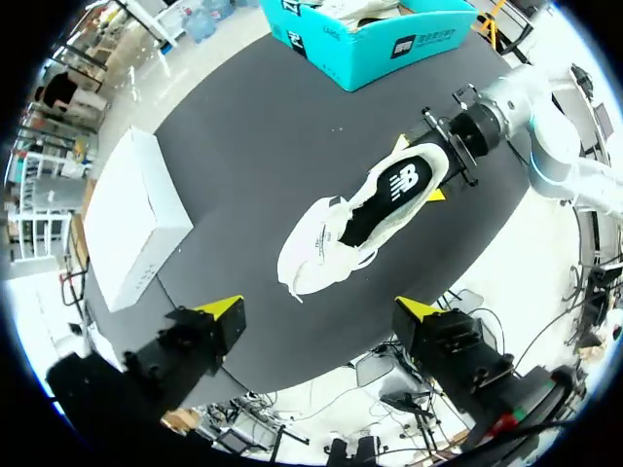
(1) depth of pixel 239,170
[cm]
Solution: Roughly 34.7 centimetres from the viewpoint.
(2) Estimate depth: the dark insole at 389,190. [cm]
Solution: It's about 28.3 centimetres away.
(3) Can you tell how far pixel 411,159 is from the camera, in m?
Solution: Pixel 411,159 sits about 0.268 metres away.
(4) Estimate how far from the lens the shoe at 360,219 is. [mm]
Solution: 312 millimetres.
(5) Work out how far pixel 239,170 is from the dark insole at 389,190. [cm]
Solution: Roughly 26.0 centimetres in a straight line.
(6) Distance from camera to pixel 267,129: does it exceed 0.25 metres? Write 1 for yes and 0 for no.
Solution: 1
